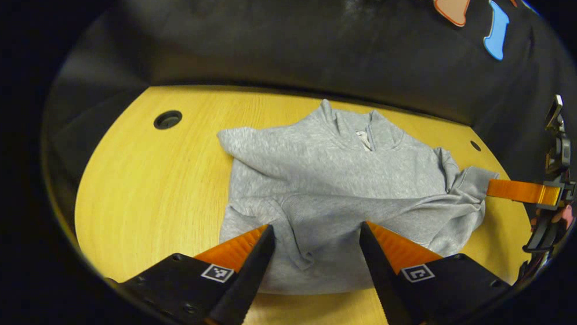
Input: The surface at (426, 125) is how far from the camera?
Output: 0.37m
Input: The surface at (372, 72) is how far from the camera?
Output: 0.30m
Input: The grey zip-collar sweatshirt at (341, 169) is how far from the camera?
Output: 0.23m
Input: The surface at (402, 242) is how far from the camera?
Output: 0.10m
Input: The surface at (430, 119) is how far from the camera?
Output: 0.40m
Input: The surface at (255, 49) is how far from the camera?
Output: 0.26m
